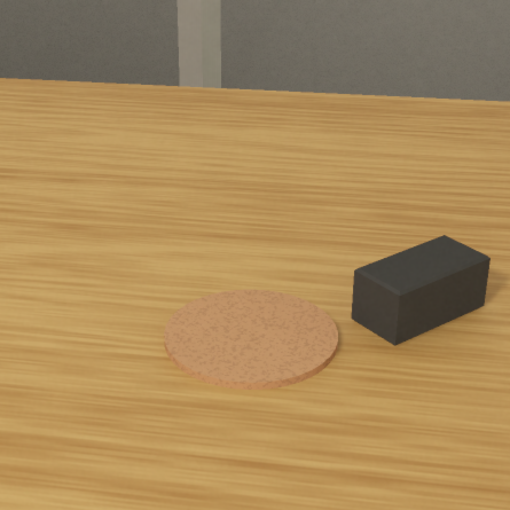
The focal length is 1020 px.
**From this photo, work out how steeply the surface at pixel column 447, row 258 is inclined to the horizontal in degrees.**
0°

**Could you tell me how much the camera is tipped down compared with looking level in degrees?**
28°

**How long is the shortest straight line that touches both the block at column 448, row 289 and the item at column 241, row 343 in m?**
0.011 m

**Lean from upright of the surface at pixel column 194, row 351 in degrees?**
90°

